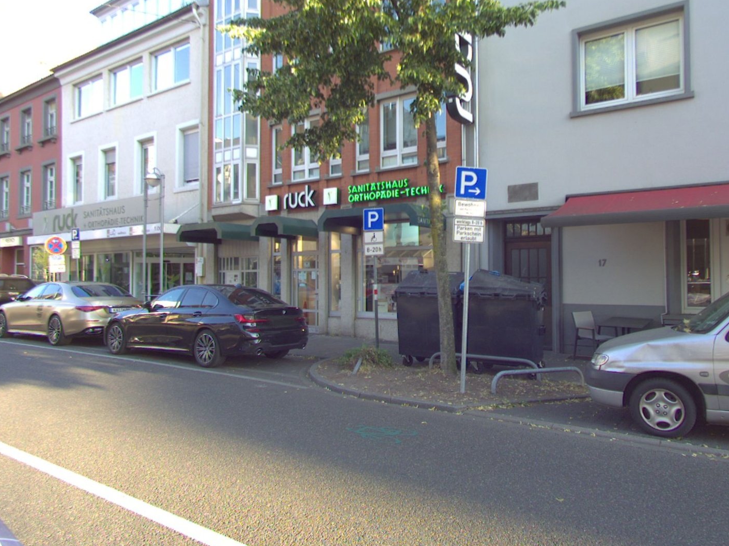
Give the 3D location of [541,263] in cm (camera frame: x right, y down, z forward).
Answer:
(367, -19, 1050)

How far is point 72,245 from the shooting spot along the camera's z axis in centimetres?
2042

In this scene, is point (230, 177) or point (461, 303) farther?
point (230, 177)

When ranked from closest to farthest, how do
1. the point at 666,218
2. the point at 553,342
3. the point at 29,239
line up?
the point at 666,218, the point at 553,342, the point at 29,239

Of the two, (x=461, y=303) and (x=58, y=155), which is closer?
(x=461, y=303)

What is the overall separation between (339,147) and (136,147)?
13881 mm

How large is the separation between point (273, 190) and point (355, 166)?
113 inches

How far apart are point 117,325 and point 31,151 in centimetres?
1753

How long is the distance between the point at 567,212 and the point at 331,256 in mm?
6668

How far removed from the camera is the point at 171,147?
690 inches

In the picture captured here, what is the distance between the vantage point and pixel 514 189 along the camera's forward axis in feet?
34.4

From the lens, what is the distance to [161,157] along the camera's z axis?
58.6 ft

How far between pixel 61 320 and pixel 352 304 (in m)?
6.62

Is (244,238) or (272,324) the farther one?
(244,238)

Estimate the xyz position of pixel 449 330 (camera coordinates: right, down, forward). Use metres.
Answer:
(1.22, 0.80, 7.32)

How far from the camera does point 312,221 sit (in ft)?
44.6

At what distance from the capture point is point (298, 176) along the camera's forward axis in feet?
47.0

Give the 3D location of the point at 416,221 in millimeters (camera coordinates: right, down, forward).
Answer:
(1059, -1007, 10322)

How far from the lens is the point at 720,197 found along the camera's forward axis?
730 centimetres

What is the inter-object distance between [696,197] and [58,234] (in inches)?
795

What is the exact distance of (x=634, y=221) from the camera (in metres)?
7.42

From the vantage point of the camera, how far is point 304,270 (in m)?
15.8

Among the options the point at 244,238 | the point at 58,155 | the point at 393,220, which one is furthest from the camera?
the point at 58,155
